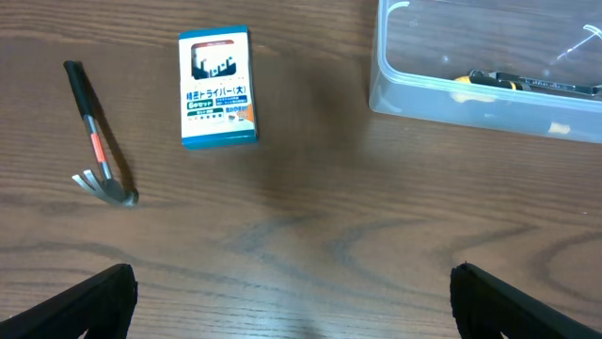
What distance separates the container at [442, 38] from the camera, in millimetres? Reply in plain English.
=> From the lens, the container at [442, 38] is about 364 mm away.
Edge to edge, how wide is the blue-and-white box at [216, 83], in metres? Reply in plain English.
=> From the image, the width of the blue-and-white box at [216, 83] is estimated at 0.077 m.
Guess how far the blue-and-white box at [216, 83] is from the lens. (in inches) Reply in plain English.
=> From the lens, the blue-and-white box at [216, 83] is about 12.8 in away.
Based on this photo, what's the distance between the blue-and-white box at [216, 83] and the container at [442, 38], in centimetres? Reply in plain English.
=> A string stretched from the blue-and-white box at [216, 83] to the container at [442, 38] would measure 27.1 cm.
